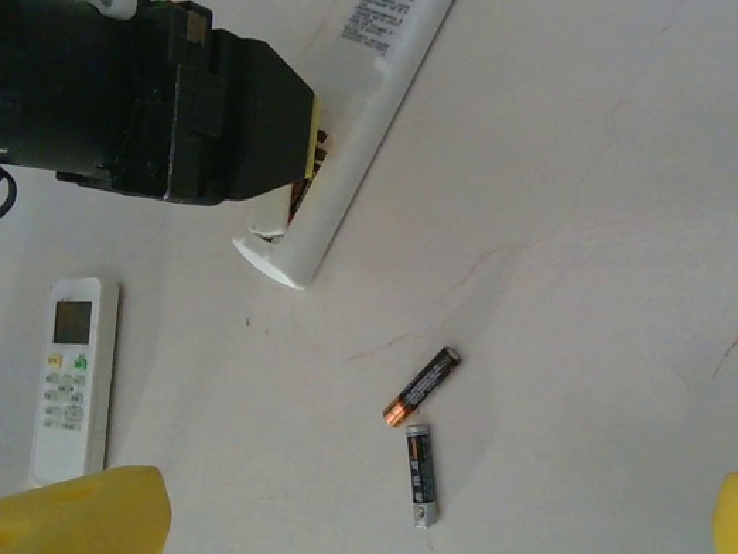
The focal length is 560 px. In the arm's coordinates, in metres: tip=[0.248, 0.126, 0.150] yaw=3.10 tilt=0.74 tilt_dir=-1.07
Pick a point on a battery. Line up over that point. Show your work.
Battery: at (417, 434)
Going straight down, the gripper lands at: (589, 430)
Error right in the picture ≈ -0.072 m
Error up in the picture ≈ -0.004 m
Picture right, in the arm's axes = (cos(yaw), sin(yaw)) = (cos(3.10), sin(3.10)) = (-0.999, 0.042)
Picture up, in the arm's axes = (-sin(yaw), cos(yaw)) = (-0.042, -0.999)
Move = error right * picture right + error up * picture up = -0.072 * (-0.999, 0.042) + (-0.004) * (-0.042, -0.999) = (0.072, 0.001) m
Goal = tip + move = (0.248, 0.126) + (0.072, 0.001) = (0.320, 0.127) m
Distance to move = sqrt(0.072^2 + 0.001^2) = 0.072 m
Lined up to begin with (within 0.02 m)? 0.072 >= 0.02, so no
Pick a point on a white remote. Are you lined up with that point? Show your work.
White remote: at (78, 352)
Going straight down, the gripper lands at: (589, 430)
Error right in the picture ≈ -0.302 m
Error up in the picture ≈ 0.034 m
Picture right, in the arm's axes = (cos(yaw), sin(yaw)) = (cos(3.10), sin(3.10)) = (-0.999, 0.042)
Picture up, in the arm's axes = (-sin(yaw), cos(yaw)) = (-0.042, -0.999)
Move = error right * picture right + error up * picture up = -0.302 * (-0.999, 0.042) + 0.034 * (-0.042, -0.999) = (0.300, -0.047) m
Goal = tip + move = (0.248, 0.126) + (0.300, -0.047) = (0.548, 0.079) m
Distance to move = sqrt(0.300^2 + (-0.047)^2) = 0.304 m
Lined up (within 0.02 m)? 0.304 >= 0.02, so no
